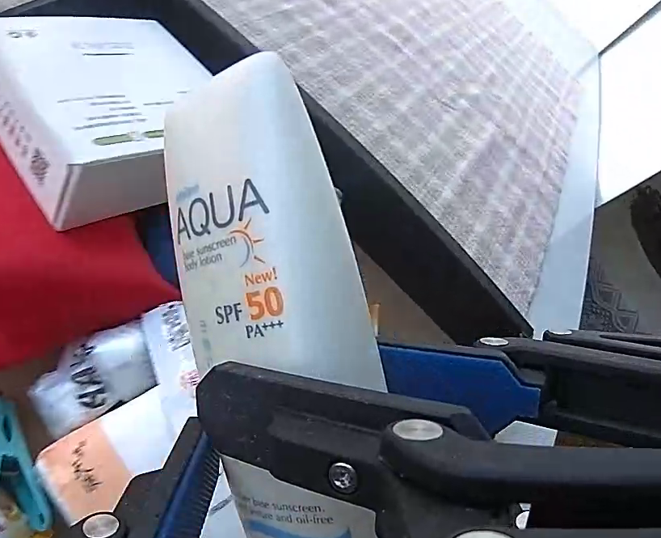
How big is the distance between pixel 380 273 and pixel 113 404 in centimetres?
18.9

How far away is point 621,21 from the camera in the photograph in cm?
100.5

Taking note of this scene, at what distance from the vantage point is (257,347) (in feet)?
0.307

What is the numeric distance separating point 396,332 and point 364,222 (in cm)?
7.0

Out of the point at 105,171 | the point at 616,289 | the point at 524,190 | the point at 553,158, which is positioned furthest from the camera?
the point at 616,289

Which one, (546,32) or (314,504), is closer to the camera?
(314,504)

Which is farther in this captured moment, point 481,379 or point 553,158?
point 553,158

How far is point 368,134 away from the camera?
0.377m

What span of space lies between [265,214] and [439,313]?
0.237m

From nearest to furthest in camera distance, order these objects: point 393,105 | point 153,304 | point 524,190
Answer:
point 153,304
point 393,105
point 524,190

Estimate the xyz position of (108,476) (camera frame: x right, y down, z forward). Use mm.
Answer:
(-72, 67, 140)

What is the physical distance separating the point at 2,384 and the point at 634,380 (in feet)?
0.717

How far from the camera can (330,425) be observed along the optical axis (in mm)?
76

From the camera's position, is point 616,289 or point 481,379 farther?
point 616,289

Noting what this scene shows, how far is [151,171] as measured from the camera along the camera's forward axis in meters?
0.191

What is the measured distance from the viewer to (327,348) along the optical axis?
0.093 m

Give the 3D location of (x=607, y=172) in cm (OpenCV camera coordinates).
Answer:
(39.5, -14.2, 62.1)

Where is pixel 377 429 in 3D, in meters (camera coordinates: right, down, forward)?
(0.007, 0.025, 0.073)

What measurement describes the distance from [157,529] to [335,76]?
383mm

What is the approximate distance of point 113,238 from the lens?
0.190m

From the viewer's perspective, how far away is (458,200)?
398 mm

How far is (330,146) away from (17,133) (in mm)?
171

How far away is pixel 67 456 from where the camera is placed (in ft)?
0.453
